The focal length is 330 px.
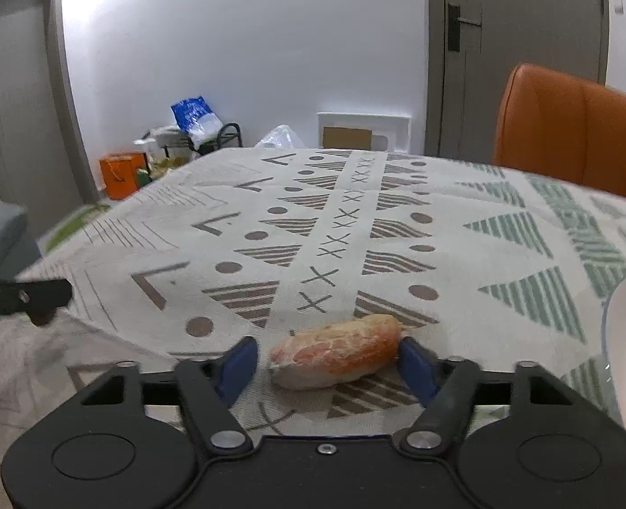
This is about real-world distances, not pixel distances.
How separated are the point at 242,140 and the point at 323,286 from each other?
1.783 m

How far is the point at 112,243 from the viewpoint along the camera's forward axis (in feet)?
0.890

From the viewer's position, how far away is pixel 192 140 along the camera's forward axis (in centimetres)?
163.2

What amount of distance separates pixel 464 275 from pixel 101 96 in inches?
106.17

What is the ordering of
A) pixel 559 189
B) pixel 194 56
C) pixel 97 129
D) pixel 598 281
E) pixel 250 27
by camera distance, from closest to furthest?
1. pixel 598 281
2. pixel 559 189
3. pixel 250 27
4. pixel 194 56
5. pixel 97 129

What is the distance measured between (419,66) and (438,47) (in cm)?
13.6

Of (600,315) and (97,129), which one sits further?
(97,129)

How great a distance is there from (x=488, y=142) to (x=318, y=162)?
1.332 metres

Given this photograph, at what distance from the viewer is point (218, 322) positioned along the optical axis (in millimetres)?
188

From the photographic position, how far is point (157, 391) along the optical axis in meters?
0.079

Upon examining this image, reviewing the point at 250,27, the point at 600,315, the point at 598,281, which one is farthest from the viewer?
the point at 250,27

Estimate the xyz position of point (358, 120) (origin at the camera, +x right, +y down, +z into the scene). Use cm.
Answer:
(21.3, -64.8, 151.0)

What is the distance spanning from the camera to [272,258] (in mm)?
229

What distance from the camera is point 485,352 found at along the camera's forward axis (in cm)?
15.2

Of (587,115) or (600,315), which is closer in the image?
(600,315)

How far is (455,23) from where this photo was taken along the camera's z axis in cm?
111.2

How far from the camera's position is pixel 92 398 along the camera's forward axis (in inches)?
2.60

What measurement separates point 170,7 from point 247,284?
6.865 feet

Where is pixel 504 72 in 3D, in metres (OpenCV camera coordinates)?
(0.844, -0.828, 1.153)

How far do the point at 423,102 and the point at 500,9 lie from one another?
2.016ft

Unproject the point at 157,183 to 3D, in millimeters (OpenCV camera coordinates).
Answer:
(-204, -93, 396)

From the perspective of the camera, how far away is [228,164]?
41.9 centimetres

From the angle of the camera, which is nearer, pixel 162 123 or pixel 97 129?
pixel 162 123
